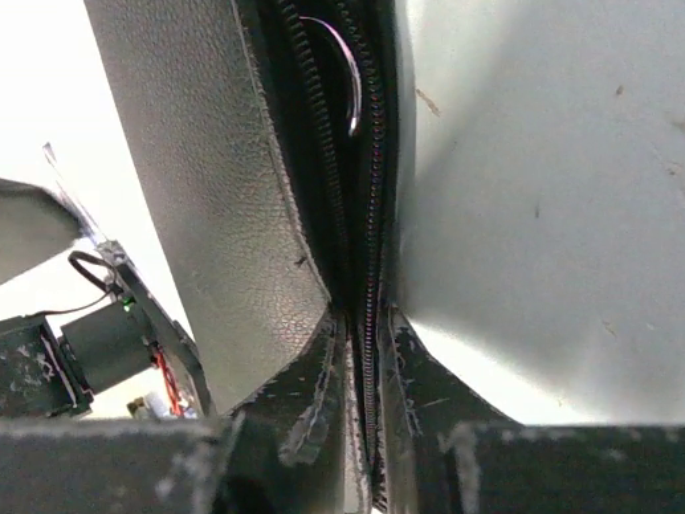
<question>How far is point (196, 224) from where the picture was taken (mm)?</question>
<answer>It's 181 millimetres away.</answer>
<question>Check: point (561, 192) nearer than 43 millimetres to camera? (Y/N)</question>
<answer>N.</answer>
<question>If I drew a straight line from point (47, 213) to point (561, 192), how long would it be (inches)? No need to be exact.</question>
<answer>4 inches or so.</answer>
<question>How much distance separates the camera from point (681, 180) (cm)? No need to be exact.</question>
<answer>Roughly 8 centimetres.</answer>
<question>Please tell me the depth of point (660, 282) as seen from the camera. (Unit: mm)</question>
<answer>84 millimetres or so.</answer>
